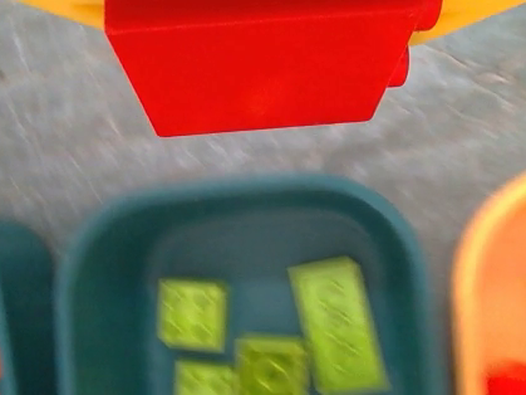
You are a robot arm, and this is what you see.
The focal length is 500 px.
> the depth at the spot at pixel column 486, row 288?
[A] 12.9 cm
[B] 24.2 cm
B
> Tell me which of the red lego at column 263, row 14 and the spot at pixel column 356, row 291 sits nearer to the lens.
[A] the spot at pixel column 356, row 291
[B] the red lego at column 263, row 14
B
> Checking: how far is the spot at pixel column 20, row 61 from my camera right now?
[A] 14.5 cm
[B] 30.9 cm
B
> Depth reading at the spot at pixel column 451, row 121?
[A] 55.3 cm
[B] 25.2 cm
B
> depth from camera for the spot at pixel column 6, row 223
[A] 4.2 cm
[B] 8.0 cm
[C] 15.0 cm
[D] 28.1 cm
D
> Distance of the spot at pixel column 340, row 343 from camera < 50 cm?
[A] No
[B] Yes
B
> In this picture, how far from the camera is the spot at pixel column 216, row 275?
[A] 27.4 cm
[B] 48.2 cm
A
